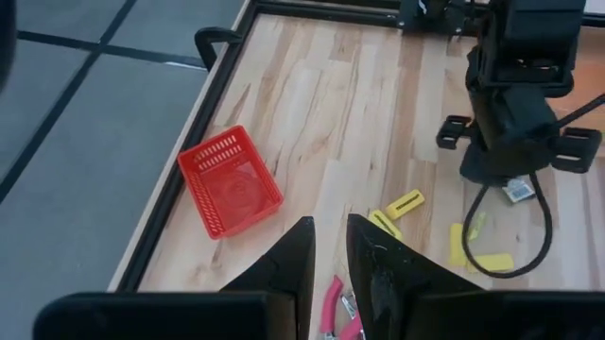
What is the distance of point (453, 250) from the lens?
0.439m

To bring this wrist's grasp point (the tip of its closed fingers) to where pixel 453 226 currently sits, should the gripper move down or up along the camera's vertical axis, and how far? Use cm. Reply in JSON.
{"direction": "down", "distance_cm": 6.1}

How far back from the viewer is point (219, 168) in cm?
52.8

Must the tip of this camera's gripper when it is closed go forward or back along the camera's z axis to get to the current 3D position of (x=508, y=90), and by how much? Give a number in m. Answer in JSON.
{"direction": "forward", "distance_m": 0.199}

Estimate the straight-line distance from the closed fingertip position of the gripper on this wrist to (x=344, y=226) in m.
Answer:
0.374

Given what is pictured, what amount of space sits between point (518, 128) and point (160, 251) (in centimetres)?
49.9

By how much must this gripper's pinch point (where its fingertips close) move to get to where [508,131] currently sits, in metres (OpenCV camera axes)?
(0.188, -0.059, 0.186)

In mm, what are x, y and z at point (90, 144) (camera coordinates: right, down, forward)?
(-1170, -158, 1654)

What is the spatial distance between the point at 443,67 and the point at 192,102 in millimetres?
1466

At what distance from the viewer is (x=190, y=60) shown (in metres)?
1.855

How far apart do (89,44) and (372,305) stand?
254.4cm

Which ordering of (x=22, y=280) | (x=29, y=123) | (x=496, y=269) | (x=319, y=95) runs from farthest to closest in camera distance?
(x=29, y=123) > (x=22, y=280) > (x=319, y=95) > (x=496, y=269)

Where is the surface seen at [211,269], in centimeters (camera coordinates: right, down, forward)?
(-14.1, 14.7, 46.2)

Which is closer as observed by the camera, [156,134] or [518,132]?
[518,132]

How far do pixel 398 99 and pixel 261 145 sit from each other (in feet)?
0.867

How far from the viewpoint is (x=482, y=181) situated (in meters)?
0.389

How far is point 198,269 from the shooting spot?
0.463 meters

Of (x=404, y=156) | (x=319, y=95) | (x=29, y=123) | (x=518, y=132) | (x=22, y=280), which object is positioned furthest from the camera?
(x=29, y=123)

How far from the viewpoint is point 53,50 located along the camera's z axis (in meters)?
1.982

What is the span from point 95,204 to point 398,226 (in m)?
1.571

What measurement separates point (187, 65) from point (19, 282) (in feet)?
4.494

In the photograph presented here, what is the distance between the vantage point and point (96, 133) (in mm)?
1681

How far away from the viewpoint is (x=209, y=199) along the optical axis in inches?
19.70

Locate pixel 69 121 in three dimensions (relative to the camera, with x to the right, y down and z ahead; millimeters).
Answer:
(-1343, -295, 1728)

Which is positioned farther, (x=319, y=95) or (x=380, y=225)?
(x=319, y=95)

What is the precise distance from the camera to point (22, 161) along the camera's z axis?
163.6cm

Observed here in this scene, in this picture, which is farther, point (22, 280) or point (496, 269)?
point (22, 280)
